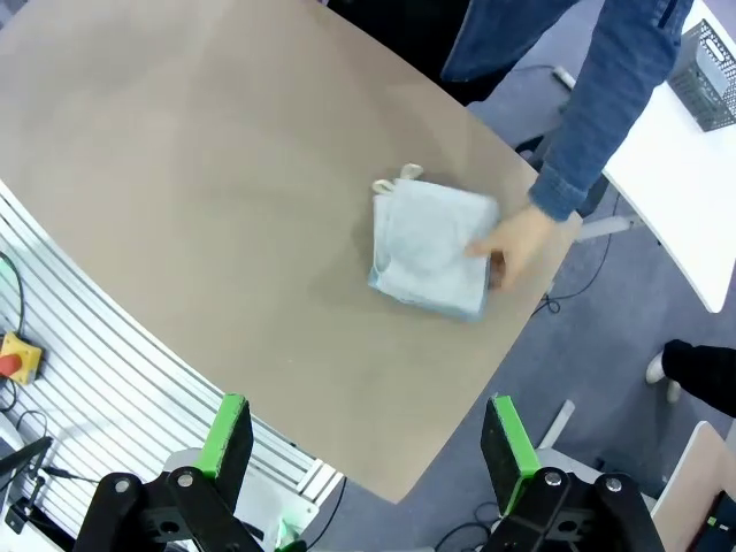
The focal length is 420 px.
> Quick check: width of the towels at (430, 246)? Use inches.
Around 6.7 inches across.
